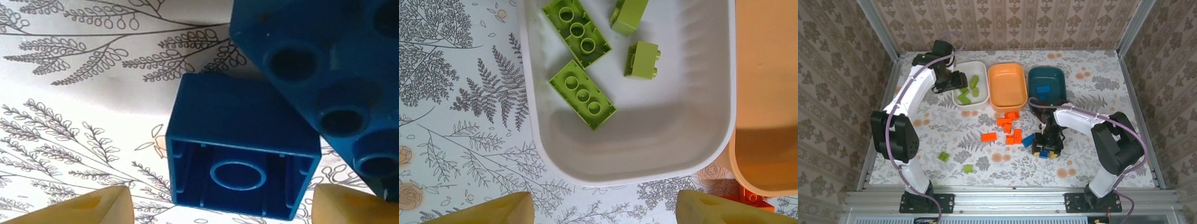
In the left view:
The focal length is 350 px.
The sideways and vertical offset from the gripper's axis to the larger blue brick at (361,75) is 22 mm right and 46 mm up.
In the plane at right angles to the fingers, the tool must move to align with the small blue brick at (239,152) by 3 mm right and 21 mm up.
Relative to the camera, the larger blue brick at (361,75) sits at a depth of 57 mm.
